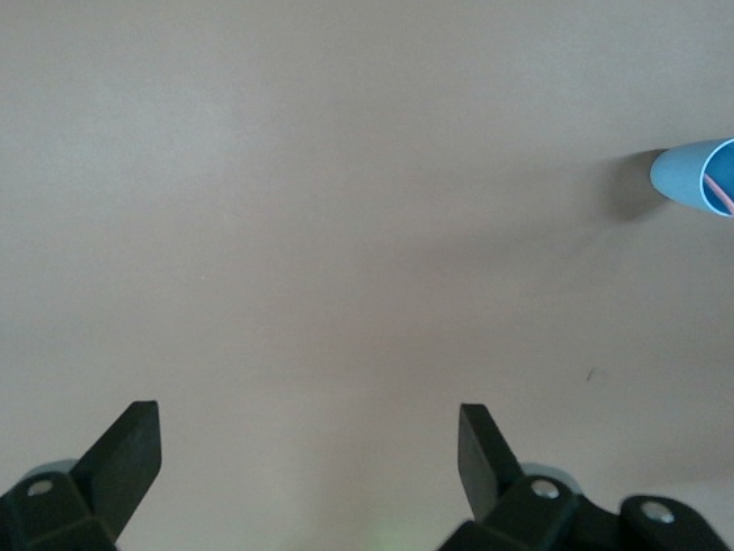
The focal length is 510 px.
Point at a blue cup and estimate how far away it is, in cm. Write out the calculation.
Position in the image: (728, 160)
Opposite edges: (703, 142), (703, 209)
Size in the image = 209 - 142 = 67 px
Physical size ~ 7.1 cm
Distance = focal length * physical size / size in the image = 510 * 7.1 / 67 = 54.0 cm
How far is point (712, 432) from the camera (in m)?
0.650
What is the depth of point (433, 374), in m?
0.638
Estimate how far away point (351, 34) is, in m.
0.565
